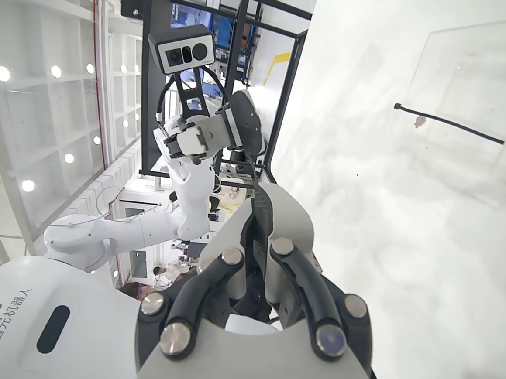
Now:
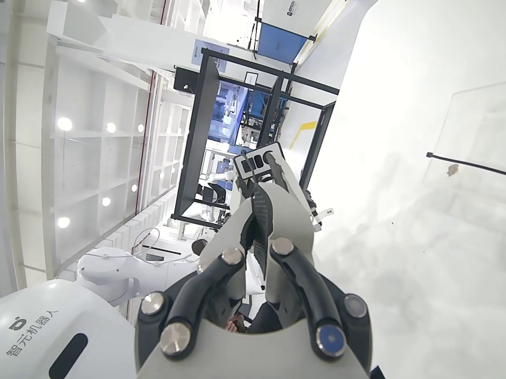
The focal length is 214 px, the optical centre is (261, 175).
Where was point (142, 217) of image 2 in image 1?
[113, 171]
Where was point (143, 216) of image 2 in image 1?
[114, 170]
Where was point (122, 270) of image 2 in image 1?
[93, 233]
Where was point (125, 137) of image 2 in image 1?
[74, 81]
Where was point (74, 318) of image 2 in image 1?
[51, 293]
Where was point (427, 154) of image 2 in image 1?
[395, 105]
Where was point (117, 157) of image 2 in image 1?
[70, 107]
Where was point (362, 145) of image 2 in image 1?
[332, 88]
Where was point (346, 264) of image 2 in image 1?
[314, 211]
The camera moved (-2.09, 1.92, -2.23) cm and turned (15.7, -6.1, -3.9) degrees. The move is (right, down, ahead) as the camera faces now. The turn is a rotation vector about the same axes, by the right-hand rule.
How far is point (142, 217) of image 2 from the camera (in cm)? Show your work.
Same point in image 1: (113, 171)
Lens distortion: small
Without the rotation = (113, 171) rotated by (-15.7, 6.1, 3.9) degrees = (140, 220)
Shift in y = 220 - 217 = 3 px, too small to triangulate
Depth ≈ 381.6 cm
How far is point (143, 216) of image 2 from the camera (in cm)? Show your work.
Same point in image 1: (114, 170)
Lens distortion: small
Without the rotation = (114, 170) rotated by (-15.7, 6.1, 3.9) degrees = (141, 219)
Shift in y = 219 - 216 = 3 px, too small to triangulate
Depth ≈ 384.2 cm
